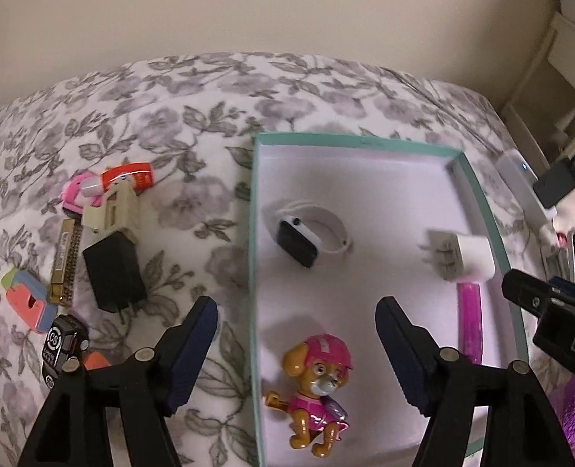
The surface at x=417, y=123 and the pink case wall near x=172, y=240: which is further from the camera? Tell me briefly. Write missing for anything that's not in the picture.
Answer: missing
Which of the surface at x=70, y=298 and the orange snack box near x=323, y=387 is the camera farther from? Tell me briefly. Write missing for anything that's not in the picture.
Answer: missing
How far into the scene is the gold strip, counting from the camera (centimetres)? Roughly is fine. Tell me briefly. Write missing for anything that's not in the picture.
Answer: The gold strip has a depth from the camera of 18 centimetres.
